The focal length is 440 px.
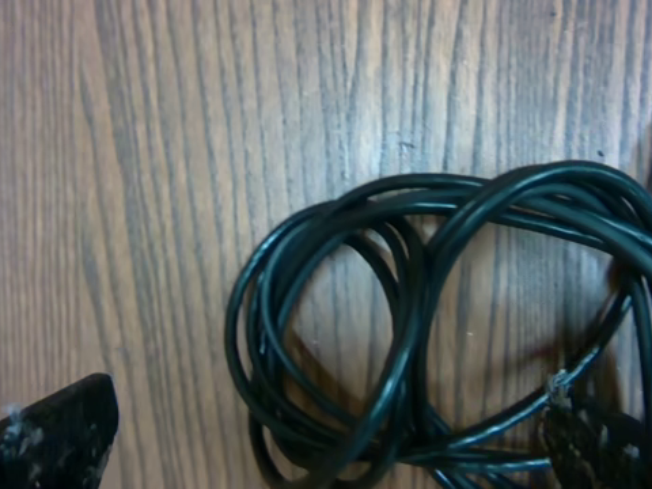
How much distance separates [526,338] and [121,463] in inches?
6.92

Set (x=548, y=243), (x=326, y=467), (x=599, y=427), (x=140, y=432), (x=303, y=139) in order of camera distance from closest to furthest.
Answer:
(x=599, y=427) → (x=326, y=467) → (x=548, y=243) → (x=303, y=139) → (x=140, y=432)

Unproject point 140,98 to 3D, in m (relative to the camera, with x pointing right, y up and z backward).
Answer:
(-0.077, 0.061, -0.185)

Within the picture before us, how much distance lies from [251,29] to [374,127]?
6.3cm

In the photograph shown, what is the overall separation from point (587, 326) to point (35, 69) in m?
0.247

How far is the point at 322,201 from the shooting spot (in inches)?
6.51

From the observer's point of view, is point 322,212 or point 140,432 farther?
point 140,432

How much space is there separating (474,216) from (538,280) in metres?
0.044

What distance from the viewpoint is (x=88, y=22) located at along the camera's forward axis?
19.1cm

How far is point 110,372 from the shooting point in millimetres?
193

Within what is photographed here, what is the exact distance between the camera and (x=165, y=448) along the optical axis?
7.37 inches

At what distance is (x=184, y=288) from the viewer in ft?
0.598

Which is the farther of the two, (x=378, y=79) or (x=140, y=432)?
(x=140, y=432)

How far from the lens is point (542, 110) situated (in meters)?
0.144

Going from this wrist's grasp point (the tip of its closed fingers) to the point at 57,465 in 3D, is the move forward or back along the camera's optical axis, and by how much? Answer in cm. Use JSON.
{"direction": "back", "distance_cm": 1.7}

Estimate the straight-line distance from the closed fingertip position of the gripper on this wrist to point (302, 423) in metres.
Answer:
0.060

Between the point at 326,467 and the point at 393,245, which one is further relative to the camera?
the point at 393,245

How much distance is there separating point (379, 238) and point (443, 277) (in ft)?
0.115

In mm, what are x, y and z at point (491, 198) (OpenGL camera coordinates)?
(45, 12, -120)

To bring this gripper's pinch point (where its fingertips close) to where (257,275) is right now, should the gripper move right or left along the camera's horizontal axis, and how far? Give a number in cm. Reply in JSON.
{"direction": "left", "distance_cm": 2.7}

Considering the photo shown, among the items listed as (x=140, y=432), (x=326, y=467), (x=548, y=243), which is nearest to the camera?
(x=326, y=467)

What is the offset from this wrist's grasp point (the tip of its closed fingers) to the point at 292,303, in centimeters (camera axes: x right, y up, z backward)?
(-1.3, 1.2, -6.7)

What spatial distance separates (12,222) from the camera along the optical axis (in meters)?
0.206

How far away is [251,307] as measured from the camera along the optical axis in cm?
16.1

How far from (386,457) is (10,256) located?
19.0cm

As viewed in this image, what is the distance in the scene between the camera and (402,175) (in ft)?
0.500

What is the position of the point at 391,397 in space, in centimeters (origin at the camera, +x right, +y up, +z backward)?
(1.7, -4.0, -11.6)
